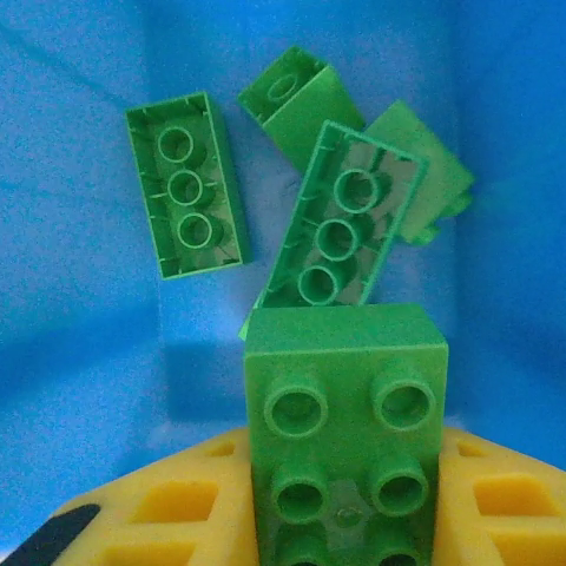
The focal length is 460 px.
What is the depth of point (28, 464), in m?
0.11
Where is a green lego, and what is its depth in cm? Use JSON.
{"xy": [300, 93], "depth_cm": 15.7}
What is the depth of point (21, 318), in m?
0.11
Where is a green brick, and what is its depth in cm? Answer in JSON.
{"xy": [347, 380], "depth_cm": 7.3}
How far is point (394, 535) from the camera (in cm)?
7.9
